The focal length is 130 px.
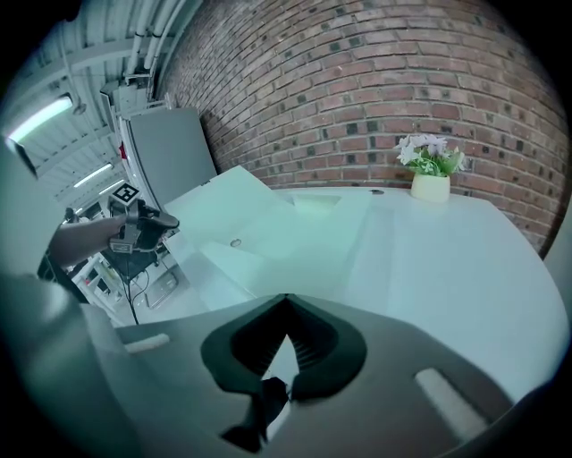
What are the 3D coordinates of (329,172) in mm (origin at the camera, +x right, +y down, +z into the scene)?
(206, -258, 573)

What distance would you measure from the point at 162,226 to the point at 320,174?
2.100 feet

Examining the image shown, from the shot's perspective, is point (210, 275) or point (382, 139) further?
point (382, 139)

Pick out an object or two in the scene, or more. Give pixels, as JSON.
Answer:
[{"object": "folder", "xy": [267, 233]}]

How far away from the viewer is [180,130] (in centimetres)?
67.8

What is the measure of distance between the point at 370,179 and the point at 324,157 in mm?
218

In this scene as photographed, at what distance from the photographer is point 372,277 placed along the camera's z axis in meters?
0.17

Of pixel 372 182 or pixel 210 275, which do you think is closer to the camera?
pixel 210 275

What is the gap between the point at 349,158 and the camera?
0.49 meters

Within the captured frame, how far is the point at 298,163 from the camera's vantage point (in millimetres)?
636

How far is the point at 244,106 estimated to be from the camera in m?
0.60

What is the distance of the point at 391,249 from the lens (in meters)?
0.20

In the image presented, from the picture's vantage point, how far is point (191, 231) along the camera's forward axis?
333 mm

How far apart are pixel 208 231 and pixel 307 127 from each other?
0.58 m

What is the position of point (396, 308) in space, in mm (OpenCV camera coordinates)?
(135, 96, 120)

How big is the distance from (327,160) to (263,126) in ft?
1.31

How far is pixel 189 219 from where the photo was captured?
343 mm

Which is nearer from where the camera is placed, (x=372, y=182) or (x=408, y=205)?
(x=408, y=205)
